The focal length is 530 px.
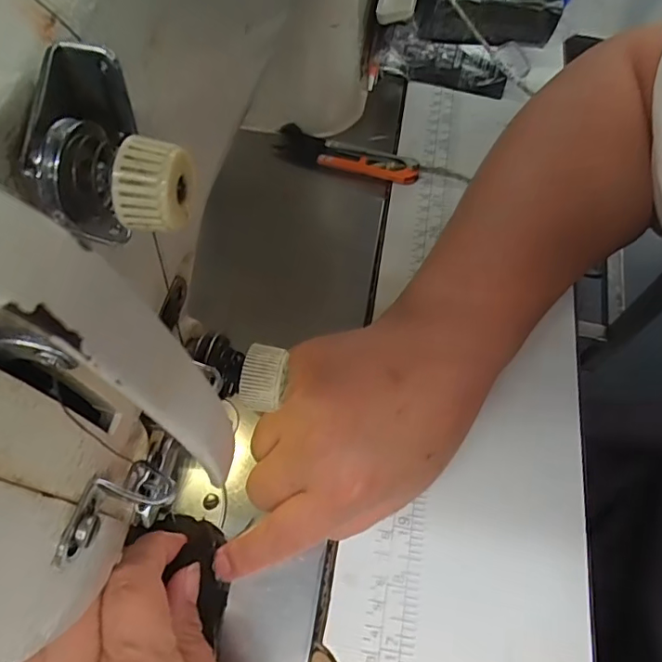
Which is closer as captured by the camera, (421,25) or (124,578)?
(124,578)

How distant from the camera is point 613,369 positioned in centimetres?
93.5

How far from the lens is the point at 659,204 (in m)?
0.276

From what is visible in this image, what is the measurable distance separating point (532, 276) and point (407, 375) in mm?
81

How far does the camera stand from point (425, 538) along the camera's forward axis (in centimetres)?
25.6

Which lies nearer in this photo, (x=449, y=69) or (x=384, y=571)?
(x=384, y=571)

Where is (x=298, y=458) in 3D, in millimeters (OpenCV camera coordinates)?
(-13, 52, 218)

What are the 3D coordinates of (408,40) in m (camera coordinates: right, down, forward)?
(0.056, -0.210, 0.371)

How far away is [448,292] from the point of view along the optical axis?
24.9 centimetres

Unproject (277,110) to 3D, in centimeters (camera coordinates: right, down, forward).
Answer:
(-3.6, -14.9, 35.1)

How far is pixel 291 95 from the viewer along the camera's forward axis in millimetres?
339

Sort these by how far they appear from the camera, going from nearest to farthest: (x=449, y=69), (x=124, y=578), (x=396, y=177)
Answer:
(x=124, y=578)
(x=396, y=177)
(x=449, y=69)

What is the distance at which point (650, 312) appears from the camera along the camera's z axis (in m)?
0.845

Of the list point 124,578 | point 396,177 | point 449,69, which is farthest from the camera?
point 449,69

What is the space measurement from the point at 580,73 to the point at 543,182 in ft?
0.256

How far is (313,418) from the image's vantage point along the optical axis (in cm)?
21.9

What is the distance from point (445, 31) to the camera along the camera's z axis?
357 mm

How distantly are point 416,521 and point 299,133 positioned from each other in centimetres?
26.1

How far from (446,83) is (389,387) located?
270mm

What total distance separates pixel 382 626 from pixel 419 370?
4.58 inches

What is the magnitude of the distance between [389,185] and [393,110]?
0.081 m

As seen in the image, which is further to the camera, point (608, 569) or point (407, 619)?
point (608, 569)

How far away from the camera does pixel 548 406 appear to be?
286 millimetres
